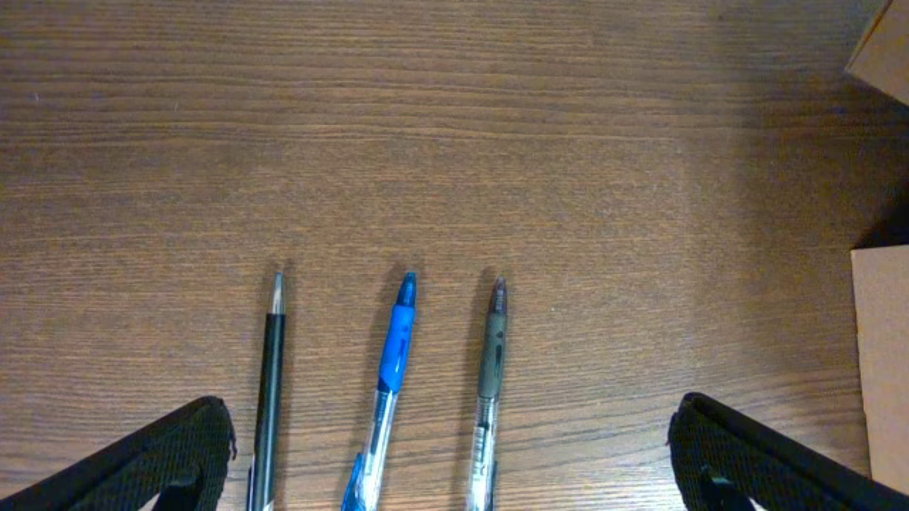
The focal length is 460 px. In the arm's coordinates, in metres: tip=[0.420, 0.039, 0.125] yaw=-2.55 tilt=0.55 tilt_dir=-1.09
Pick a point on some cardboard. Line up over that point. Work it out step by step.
Cardboard: at (878, 263)
Where the gripper would land: (435, 348)
Error right in the picture ≈ 0.228 m
Error up in the picture ≈ 0.043 m
Picture right, in the arm's axes = (cos(yaw), sin(yaw)) = (cos(-2.55), sin(-2.55)) = (-0.830, -0.558)
Picture up, in the arm's axes = (-sin(yaw), cos(yaw)) = (0.558, -0.830)
Move = error right × picture right + error up × picture up = 0.228 × (-0.830, -0.558) + 0.043 × (0.558, -0.830) = (-0.165, -0.163) m
Target = tip + move = (0.420, 0.039) + (-0.165, -0.163) = (0.255, -0.124) m
Distance to move = √((-0.165)² + (-0.163)²) = 0.232 m
Lined up before moving (within 0.02 m)? 0.232 ≥ 0.02, so no
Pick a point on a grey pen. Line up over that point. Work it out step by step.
Grey pen: at (485, 467)
Where the gripper would land: (435, 348)
Error right in the picture ≈ 0.024 m
Error up in the picture ≈ -0.056 m
Picture right, in the arm's axes = (cos(yaw), sin(yaw)) = (cos(-2.55), sin(-2.55)) = (-0.830, -0.558)
Picture up, in the arm's axes = (-sin(yaw), cos(yaw)) = (0.558, -0.830)
Move = error right × picture right + error up × picture up = 0.024 × (-0.830, -0.558) + (-0.056) × (0.558, -0.830) = (-0.051, 0.033) m
Target = tip + move = (0.420, 0.039) + (-0.051, 0.033) = (0.369, 0.072) m
Distance to move = √((-0.051)² + 0.033²) = 0.061 m
Lined up before moving (within 0.02 m)? 0.061 ≥ 0.02, so no
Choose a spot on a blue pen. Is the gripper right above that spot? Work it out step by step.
Blue pen: at (364, 487)
Where the gripper would land: (435, 348)
Error right in the picture ≈ -0.034 m
Error up in the picture ≈ -0.064 m
Picture right, in the arm's axes = (cos(yaw), sin(yaw)) = (cos(-2.55), sin(-2.55)) = (-0.830, -0.558)
Picture up, in the arm's axes = (-sin(yaw), cos(yaw)) = (0.558, -0.830)
Move = error right × picture right + error up × picture up = -0.034 × (-0.830, -0.558) + (-0.064) × (0.558, -0.830) = (-0.007, 0.072) m
Target = tip + move = (0.420, 0.039) + (-0.007, 0.072) = (0.413, 0.111) m
Distance to move = √((-0.007)² + 0.072²) = 0.072 m
Lined up (within 0.02 m)? 0.072 ≥ 0.02, so no
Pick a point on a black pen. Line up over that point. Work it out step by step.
Black pen: at (273, 364)
Where the gripper would land: (435, 348)
Error right in the picture ≈ -0.077 m
Error up in the picture ≈ -0.006 m
Picture right, in the arm's axes = (cos(yaw), sin(yaw)) = (cos(-2.55), sin(-2.55)) = (-0.830, -0.558)
Picture up, in the arm's axes = (-sin(yaw), cos(yaw)) = (0.558, -0.830)
Move = error right × picture right + error up × picture up = -0.077 × (-0.830, -0.558) + (-0.006) × (0.558, -0.830) = (0.061, 0.048) m
Target = tip + move = (0.420, 0.039) + (0.061, 0.048) = (0.481, 0.087) m
Distance to move = √(0.061² + 0.048²) = 0.078 m
Lined up before moving (within 0.02 m)? 0.078 ≥ 0.02, so no
